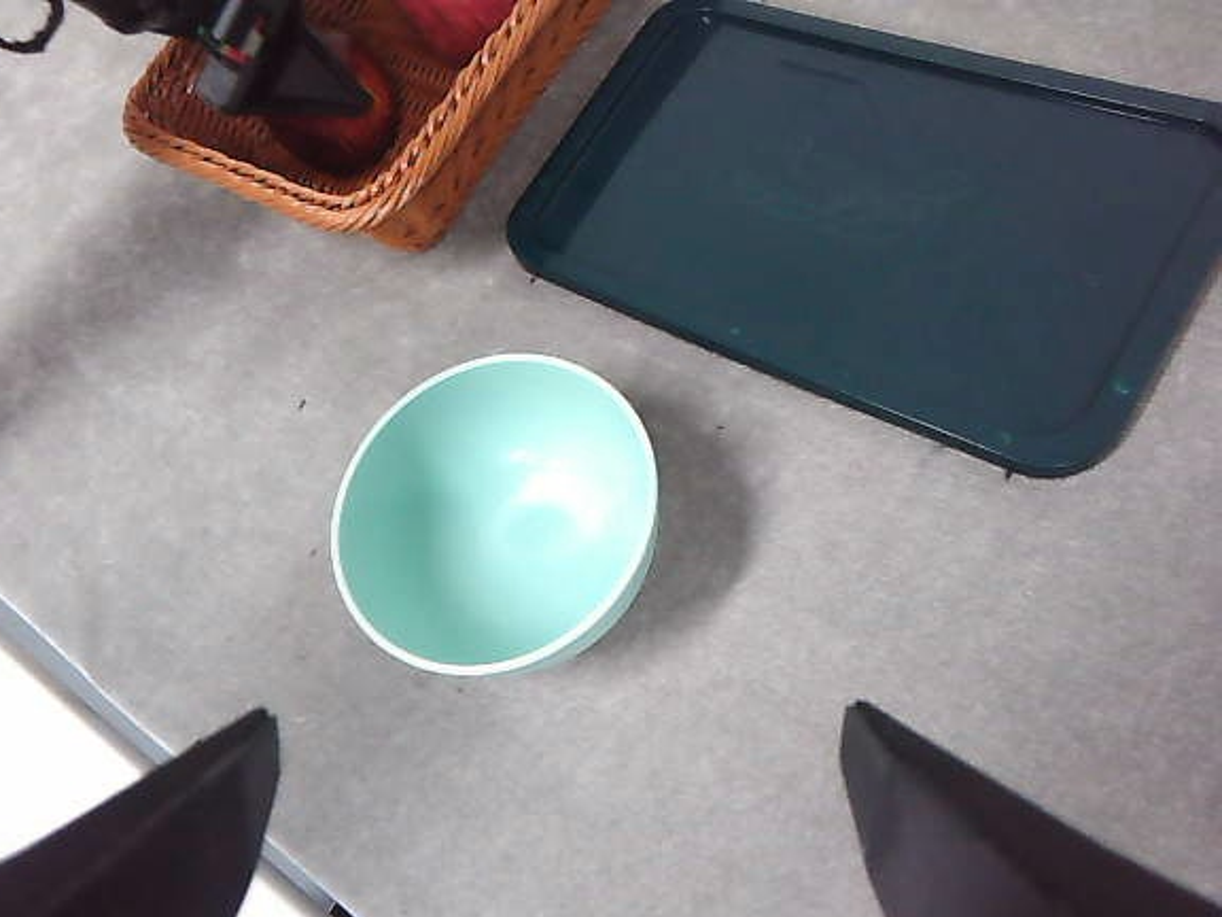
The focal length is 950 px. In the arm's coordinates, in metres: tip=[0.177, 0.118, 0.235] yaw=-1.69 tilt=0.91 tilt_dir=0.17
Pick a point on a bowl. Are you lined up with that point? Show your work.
Bowl: pixel (495, 514)
Going straight down, the gripper lands at: (792, 901)
Offset right in the image: about -0.101 m
Offset up in the image: about 0.146 m
Image right, in the arm's axes = (cos(yaw), sin(yaw)) = (cos(-1.69), sin(-1.69)) = (-0.119, -0.993)
Image up, in the arm's axes = (-sin(yaw), cos(yaw)) = (0.993, -0.119)
Move = offset right * image right + offset up * image up = -0.101 * (-0.119, -0.993) + 0.146 * (0.993, -0.119) = (0.157, 0.083) m
Goal = tip + move = (0.177, 0.118) + (0.157, 0.083) = (0.334, 0.201) m
Length of the move = sqrt(0.157^2 + 0.083^2) = 0.178 m
Lined up (within 0.02 m)? 0.178 >= 0.02, so no
